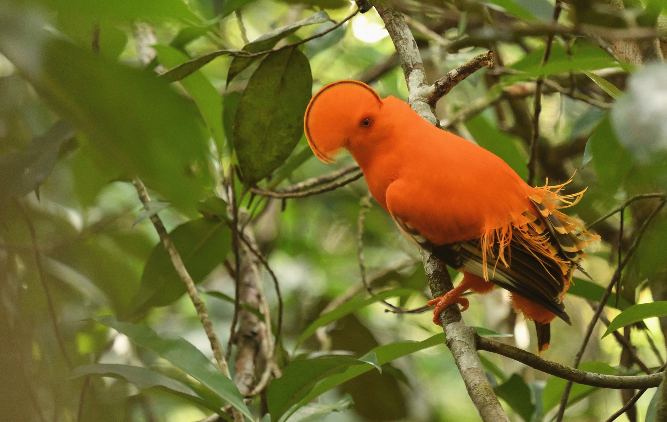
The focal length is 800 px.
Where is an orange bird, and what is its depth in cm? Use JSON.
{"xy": [455, 201], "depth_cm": 67.4}
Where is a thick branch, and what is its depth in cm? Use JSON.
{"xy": [569, 370], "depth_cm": 59.8}
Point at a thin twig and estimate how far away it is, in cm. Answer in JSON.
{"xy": [186, 280], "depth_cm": 72.8}
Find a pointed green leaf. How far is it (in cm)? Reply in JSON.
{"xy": [147, 382], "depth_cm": 62.8}
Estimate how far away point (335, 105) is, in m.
0.714
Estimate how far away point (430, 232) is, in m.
0.686
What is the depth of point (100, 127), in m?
0.327
